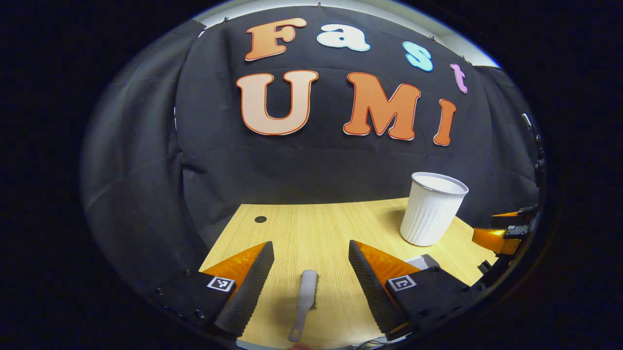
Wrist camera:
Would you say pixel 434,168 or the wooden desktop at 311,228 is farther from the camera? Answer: Pixel 434,168.
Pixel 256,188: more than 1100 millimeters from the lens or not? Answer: No.
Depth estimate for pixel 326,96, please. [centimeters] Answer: 39.4 centimeters.
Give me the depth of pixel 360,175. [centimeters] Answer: 53.2 centimeters.
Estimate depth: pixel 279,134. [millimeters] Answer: 448 millimeters.
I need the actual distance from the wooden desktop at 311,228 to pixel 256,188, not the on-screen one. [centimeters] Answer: 25.1 centimeters.
